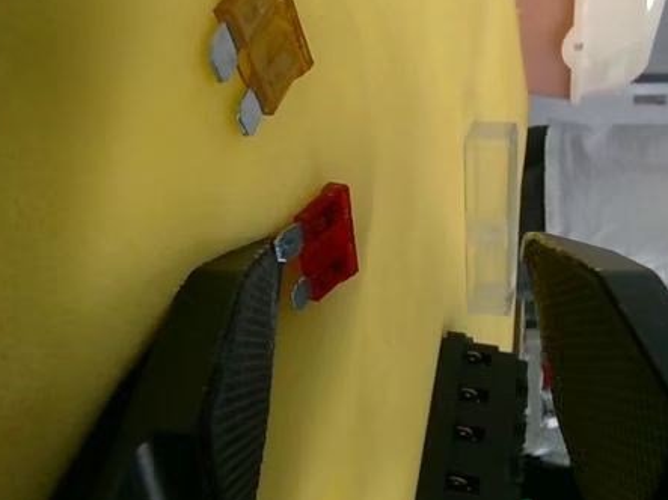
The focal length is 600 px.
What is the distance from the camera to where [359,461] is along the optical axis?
5.48 inches

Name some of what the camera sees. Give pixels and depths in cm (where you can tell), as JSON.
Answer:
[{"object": "orange-brown fuse", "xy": [260, 35], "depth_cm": 8.0}, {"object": "clear cover", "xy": [493, 214]}, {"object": "red fuse", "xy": [327, 243], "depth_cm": 10.7}]

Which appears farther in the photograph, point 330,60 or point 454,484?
point 454,484

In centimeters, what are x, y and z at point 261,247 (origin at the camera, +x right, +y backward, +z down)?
(-1.0, -8.3, 0.0)

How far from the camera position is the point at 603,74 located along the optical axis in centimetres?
67.8

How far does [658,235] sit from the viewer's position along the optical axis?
0.895 m

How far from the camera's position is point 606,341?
0.223ft

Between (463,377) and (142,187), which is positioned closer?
(142,187)

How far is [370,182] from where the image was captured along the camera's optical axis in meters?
0.136

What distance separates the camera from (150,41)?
0.066 meters

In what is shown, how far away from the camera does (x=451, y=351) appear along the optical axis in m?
0.234

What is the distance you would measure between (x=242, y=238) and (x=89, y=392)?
0.033 m

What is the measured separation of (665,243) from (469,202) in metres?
0.762

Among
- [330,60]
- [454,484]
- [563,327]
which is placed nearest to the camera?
[563,327]

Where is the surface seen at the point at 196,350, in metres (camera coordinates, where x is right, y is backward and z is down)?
(-0.014, -0.062, 0.010)

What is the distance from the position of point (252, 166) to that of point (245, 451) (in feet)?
0.136

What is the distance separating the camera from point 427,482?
0.202 metres
